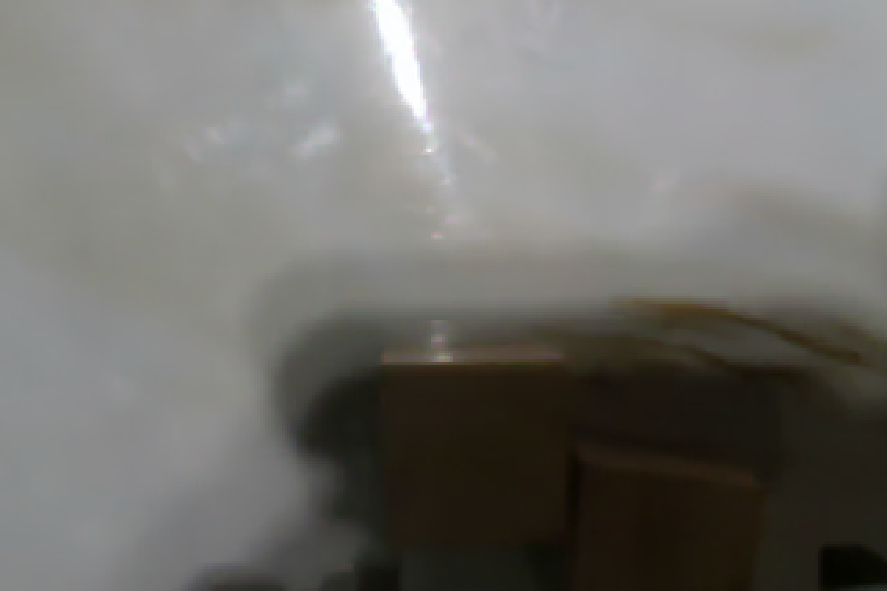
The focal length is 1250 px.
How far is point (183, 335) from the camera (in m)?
0.223
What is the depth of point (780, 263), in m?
0.224
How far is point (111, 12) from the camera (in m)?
0.219
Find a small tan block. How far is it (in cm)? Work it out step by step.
Pixel: (476, 401)
Edges: (476, 349), (476, 545)
Span in the image = 545 - 349 = 196 px
Actual span: about 3.1 cm
Distance from the camera = focal length * actual span / span in the image = 1250 * 3.1 / 196 = 19.8 cm
